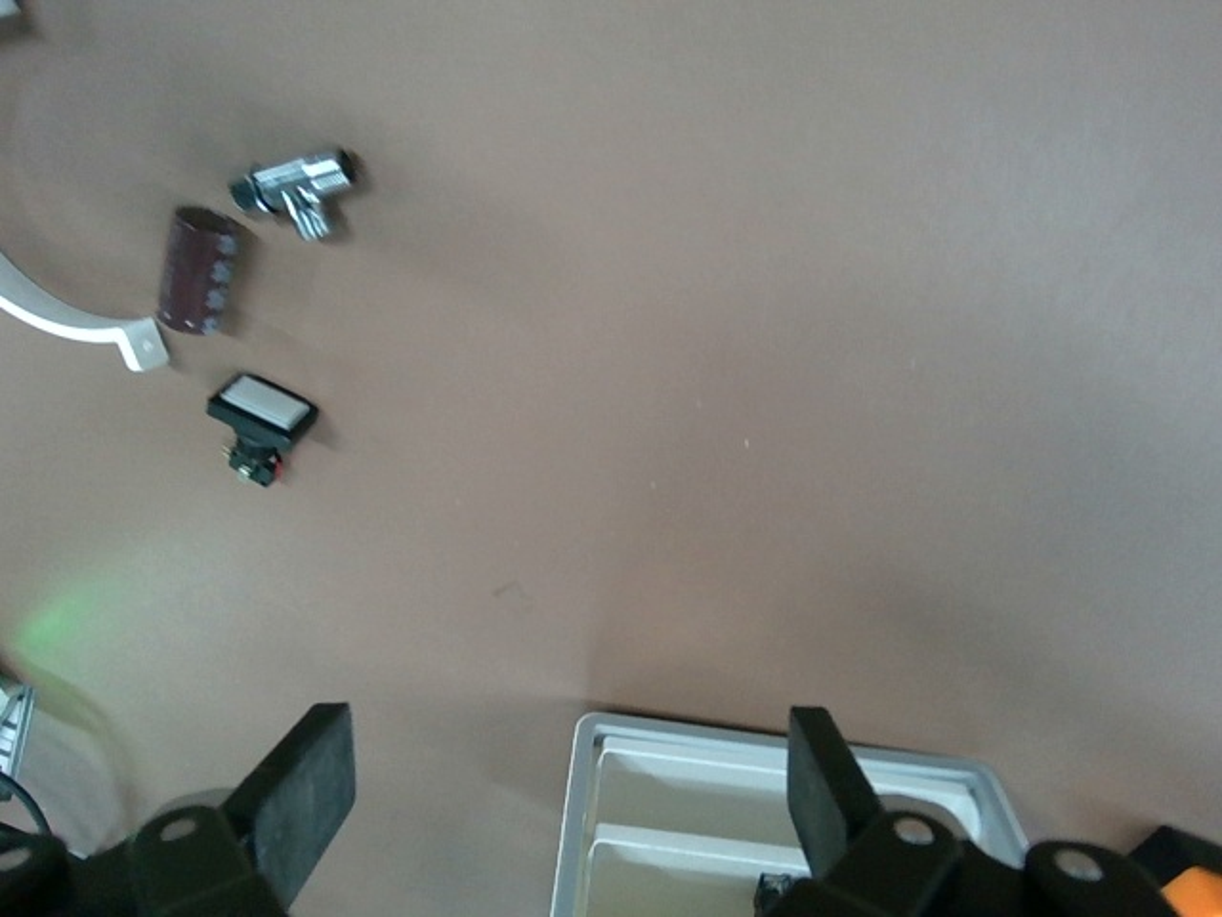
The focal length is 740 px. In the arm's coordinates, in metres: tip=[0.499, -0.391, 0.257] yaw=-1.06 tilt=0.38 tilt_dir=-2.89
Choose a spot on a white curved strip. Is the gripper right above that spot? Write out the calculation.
White curved strip: at (138, 339)
Where the gripper would land: (645, 367)
Gap right in the picture ~ -0.281 m
Gap up in the picture ~ 0.016 m
Picture right, in the arm's axes = (cos(yaw), sin(yaw)) = (cos(-1.06), sin(-1.06)) = (0.489, -0.872)
Picture up, in the arm's axes = (-sin(yaw), cos(yaw)) = (0.872, 0.489)
Move = gap right * picture right + gap up * picture up = -0.281 * (0.489, -0.872) + 0.016 * (0.872, 0.489) = (-0.123, 0.253) m
Target = tip + move = (0.499, -0.391) + (-0.123, 0.253) = (0.376, -0.138) m
Distance to move = sqrt((-0.123)**2 + 0.253**2) = 0.281 m
Lined up (within 0.02 m)? 0.281 >= 0.02, so no
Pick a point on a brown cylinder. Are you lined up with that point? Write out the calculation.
Brown cylinder: at (201, 253)
Where the gripper would land: (645, 367)
Gap right in the picture ~ -0.225 m
Gap up in the picture ~ 0.065 m
Picture right, in the arm's axes = (cos(yaw), sin(yaw)) = (cos(-1.06), sin(-1.06)) = (0.489, -0.872)
Picture up, in the arm's axes = (-sin(yaw), cos(yaw)) = (0.872, 0.489)
Move = gap right * picture right + gap up * picture up = -0.225 * (0.489, -0.872) + 0.065 * (0.872, 0.489) = (-0.053, 0.228) m
Target = tip + move = (0.499, -0.391) + (-0.053, 0.228) = (0.446, -0.163) m
Distance to move = sqrt((-0.053)**2 + 0.228**2) = 0.234 m
Lined up (within 0.02 m)? 0.234 >= 0.02, so no
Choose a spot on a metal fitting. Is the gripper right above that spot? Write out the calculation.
Metal fitting: at (291, 190)
Where the gripper would land: (645, 367)
Gap right in the picture ~ -0.172 m
Gap up in the picture ~ 0.094 m
Picture right, in the arm's axes = (cos(yaw), sin(yaw)) = (cos(-1.06), sin(-1.06)) = (0.489, -0.872)
Picture up, in the arm's axes = (-sin(yaw), cos(yaw)) = (0.872, 0.489)
Move = gap right * picture right + gap up * picture up = -0.172 * (0.489, -0.872) + 0.094 * (0.872, 0.489) = (-0.002, 0.196) m
Target = tip + move = (0.499, -0.391) + (-0.002, 0.196) = (0.497, -0.195) m
Distance to move = sqrt((-0.002)**2 + 0.196**2) = 0.196 m
Lined up (within 0.02 m)? 0.196 >= 0.02, so no
